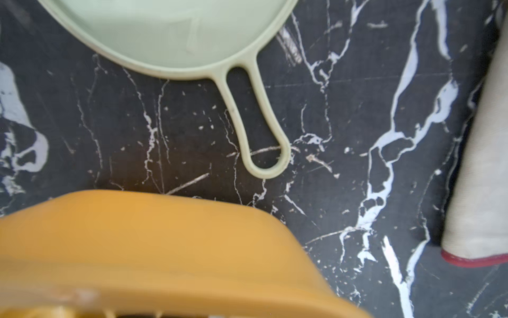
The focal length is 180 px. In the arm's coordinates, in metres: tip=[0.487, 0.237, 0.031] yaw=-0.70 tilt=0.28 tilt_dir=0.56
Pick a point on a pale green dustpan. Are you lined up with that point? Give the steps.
Pale green dustpan: pixel (178, 33)
Spot straight below the gripper: (245, 245)
Gap right in the picture ~ -0.030 m
Gap up in the picture ~ 0.102 m
Picture right, in the arm's axes = (cos(yaw), sin(yaw)) = (cos(-0.70), sin(-0.70)) = (0.765, -0.644)
Picture up, in the arm's axes = (-sin(yaw), cos(yaw)) = (0.644, 0.765)
Move = gap right * picture right + gap up * picture up = -0.030 * (0.765, -0.644) + 0.102 * (0.644, 0.765) = (0.043, 0.097) m
Goal = tip + move = (0.487, 0.237) + (0.043, 0.097) = (0.530, 0.334) m
Distance to move = sqrt(0.043**2 + 0.097**2) = 0.106 m
Lined up (within 0.02 m)? 0.106 >= 0.02, so no
